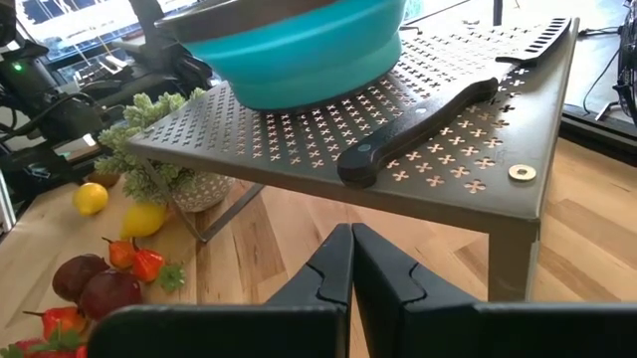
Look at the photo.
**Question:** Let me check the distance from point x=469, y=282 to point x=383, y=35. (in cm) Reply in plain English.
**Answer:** The direct distance between point x=469, y=282 and point x=383, y=35 works out to 18.8 cm.

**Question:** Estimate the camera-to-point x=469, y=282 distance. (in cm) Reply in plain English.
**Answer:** The depth of point x=469, y=282 is 24.2 cm.

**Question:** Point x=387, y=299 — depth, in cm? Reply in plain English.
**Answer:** The range from the camera to point x=387, y=299 is 6.6 cm.

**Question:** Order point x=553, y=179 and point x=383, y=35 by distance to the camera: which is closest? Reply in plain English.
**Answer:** Between point x=553, y=179 and point x=383, y=35, the one that comes first in depth is point x=383, y=35.

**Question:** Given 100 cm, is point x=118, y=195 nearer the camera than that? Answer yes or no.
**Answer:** yes

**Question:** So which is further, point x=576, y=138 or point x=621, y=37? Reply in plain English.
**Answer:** Of point x=576, y=138 and point x=621, y=37, the camera is farther from point x=621, y=37.

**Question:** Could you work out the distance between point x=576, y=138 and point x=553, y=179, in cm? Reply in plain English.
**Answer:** Measured point to point, point x=576, y=138 and point x=553, y=179 are 6.6 cm apart.

